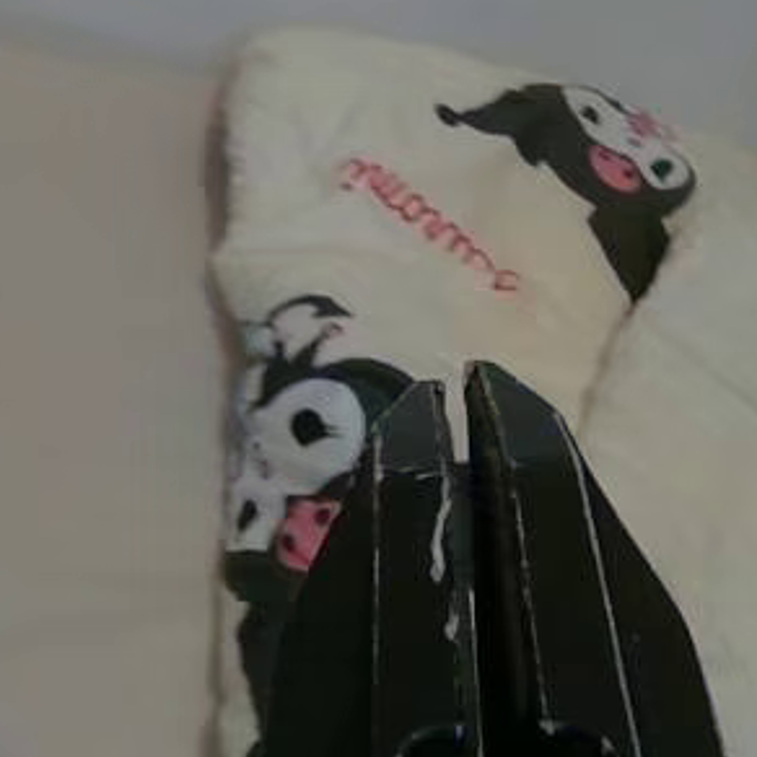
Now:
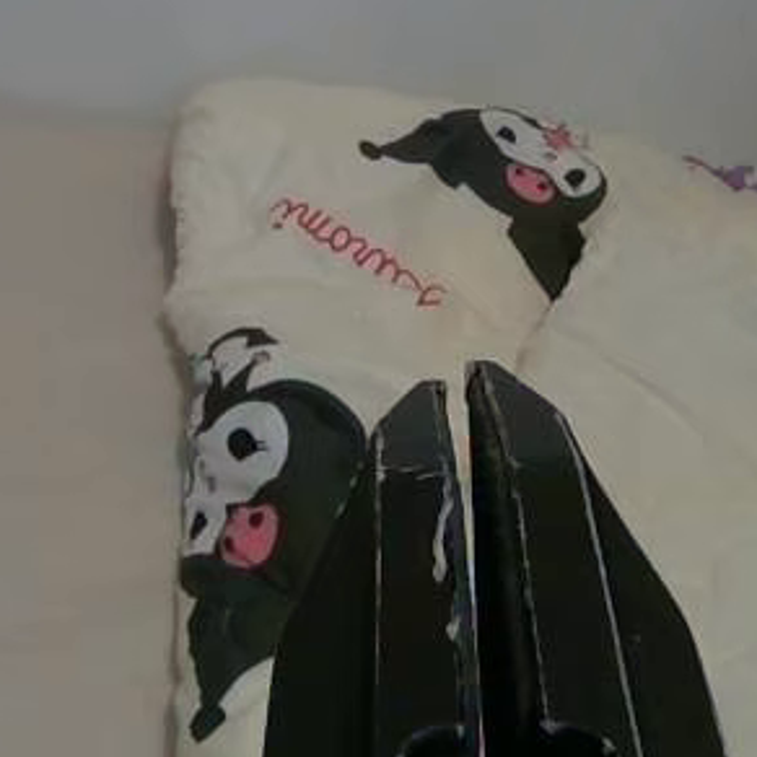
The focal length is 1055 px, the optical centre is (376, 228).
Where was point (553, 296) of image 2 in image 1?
[636, 293]
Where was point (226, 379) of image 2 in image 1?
[292, 352]
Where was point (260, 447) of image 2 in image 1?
[331, 432]
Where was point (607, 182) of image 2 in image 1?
[695, 177]
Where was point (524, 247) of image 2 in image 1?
[606, 238]
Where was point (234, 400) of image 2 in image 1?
[298, 376]
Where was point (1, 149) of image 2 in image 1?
[38, 75]
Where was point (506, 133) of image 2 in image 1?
[590, 113]
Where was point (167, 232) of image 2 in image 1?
[219, 181]
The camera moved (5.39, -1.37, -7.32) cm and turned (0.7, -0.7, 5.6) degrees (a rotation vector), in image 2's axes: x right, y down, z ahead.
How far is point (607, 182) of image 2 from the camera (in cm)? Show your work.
Match in image 1: (695, 177)
Lens distortion: small
Without the rotation = (695, 177) rotated by (-0.7, 0.7, -5.6) degrees = (703, 158)
Disparity in x = 703 - 607 = 96 px
Pixels from centre = 703 - 376 = 327 px
Depth = (focal length * move right - pixels from centre * move ahead) / disparity = (1055 * 5.39 - 327 * (-7.32)) / 96 = (5686.45 - (-2393.64)) / 96 = 8080.09 / 96 = 84.2 cm
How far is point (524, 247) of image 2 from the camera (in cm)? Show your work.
Match in image 1: (606, 238)
Lens distortion: small
Without the rotation = (606, 238) rotated by (-0.7, 0.7, -5.6) degrees = (620, 228)
Disparity in x = 620 - 524 = 96 px
Pixels from centre = 620 - 376 = 244 px
Depth = (focal length * move right - pixels from centre * move ahead) / disparity = (1055 * 5.39 - 244 * (-7.32)) / 96 = (5686.45 - (-1786.08)) / 96 = 7472.53 / 96 = 77.8 cm
